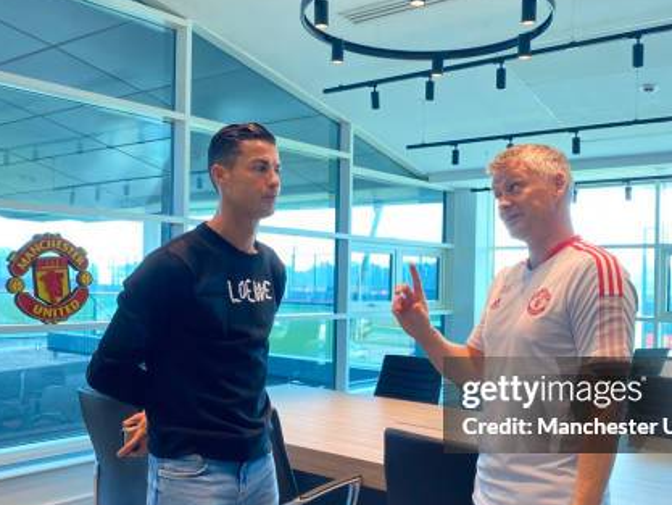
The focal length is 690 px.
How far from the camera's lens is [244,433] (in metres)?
1.54

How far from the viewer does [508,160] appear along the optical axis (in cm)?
146

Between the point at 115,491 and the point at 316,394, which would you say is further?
the point at 316,394

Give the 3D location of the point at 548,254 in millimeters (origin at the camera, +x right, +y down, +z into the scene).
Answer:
(452, 4, 1446)

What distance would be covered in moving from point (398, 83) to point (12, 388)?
12.4ft

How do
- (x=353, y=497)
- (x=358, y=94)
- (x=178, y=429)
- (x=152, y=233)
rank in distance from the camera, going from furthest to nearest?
(x=358, y=94)
(x=152, y=233)
(x=353, y=497)
(x=178, y=429)

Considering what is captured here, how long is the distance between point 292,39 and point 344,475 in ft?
11.8

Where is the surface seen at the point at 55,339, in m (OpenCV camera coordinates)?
(-1.78, 0.55, 4.39)

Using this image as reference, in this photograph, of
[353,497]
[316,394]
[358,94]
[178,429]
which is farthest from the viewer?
[358,94]

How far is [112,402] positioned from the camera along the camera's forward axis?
2.72 meters

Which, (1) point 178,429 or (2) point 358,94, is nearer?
(1) point 178,429

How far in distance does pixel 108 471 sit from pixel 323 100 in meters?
4.24

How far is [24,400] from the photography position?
14.1ft

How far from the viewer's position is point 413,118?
6.55 m

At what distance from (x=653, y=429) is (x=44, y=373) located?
3.58m

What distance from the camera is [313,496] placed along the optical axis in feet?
7.92

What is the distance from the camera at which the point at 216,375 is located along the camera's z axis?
1528 millimetres

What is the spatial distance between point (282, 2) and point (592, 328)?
4043mm

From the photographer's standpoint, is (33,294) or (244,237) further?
(33,294)

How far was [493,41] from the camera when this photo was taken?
15.9 feet

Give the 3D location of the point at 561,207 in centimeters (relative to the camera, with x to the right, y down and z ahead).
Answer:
(48, -10, 145)

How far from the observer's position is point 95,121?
15.5 ft

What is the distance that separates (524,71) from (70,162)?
3285 millimetres
